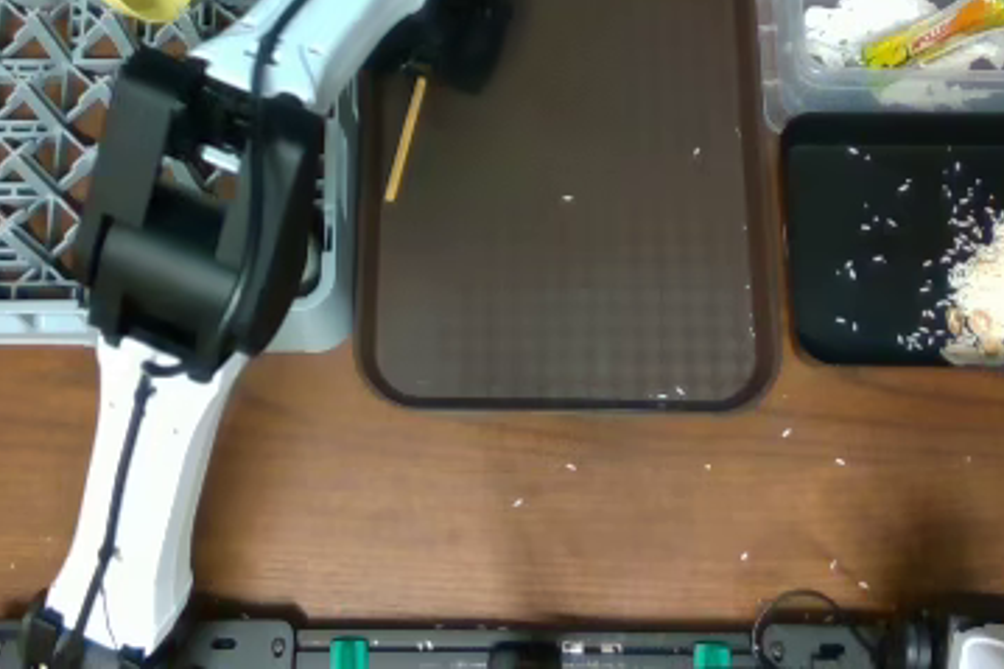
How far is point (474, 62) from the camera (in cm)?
86.8
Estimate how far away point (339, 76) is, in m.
0.630
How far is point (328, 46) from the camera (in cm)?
59.9
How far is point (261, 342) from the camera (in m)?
0.598
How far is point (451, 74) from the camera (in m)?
0.882
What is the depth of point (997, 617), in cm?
68.5
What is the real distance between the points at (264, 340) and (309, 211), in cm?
6.6
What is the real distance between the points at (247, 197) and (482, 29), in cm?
35.8
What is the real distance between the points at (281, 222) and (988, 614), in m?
0.446
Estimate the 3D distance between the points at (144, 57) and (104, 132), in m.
0.037
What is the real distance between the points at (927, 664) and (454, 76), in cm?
46.3
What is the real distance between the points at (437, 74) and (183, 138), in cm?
31.5
